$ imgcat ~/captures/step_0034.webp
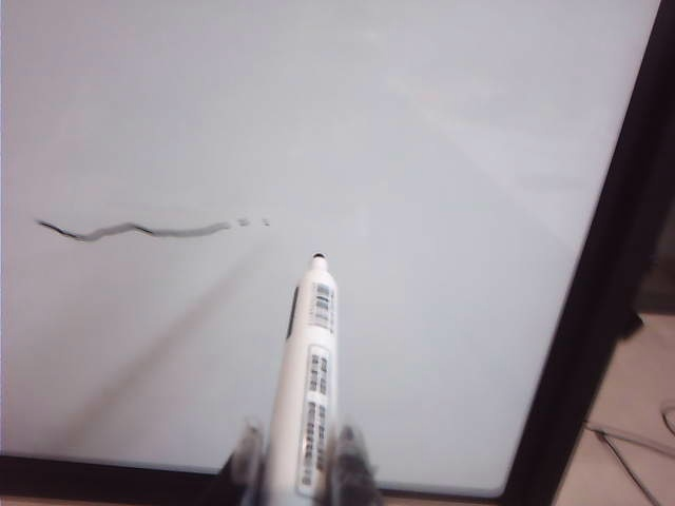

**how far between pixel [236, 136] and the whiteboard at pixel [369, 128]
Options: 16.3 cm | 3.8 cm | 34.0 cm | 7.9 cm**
7.9 cm

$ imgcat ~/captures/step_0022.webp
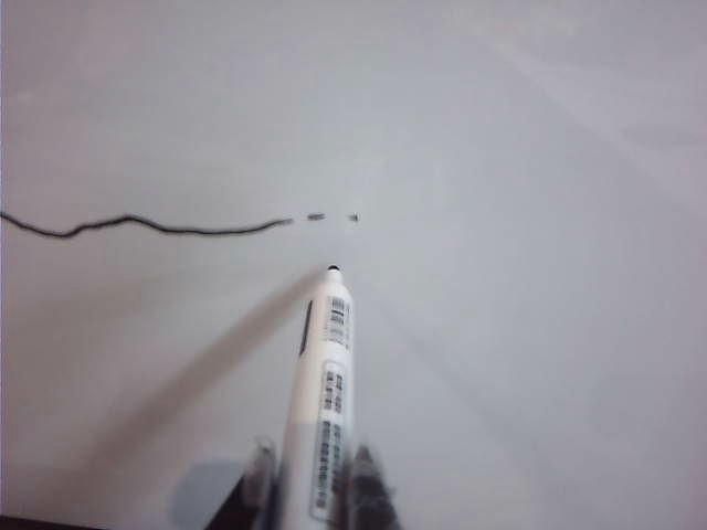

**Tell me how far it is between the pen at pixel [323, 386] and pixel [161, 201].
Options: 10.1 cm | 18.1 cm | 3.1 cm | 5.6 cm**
18.1 cm

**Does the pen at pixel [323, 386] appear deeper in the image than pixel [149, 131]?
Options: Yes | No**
No

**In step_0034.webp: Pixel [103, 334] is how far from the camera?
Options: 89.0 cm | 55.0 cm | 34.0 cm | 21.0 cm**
34.0 cm

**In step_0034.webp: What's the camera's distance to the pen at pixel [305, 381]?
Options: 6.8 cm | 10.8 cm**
10.8 cm

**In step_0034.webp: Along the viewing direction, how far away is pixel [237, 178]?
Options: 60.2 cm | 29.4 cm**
29.4 cm

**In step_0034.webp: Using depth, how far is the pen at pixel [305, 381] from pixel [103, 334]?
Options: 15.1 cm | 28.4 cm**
28.4 cm

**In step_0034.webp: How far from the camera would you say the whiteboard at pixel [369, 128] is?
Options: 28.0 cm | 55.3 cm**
28.0 cm

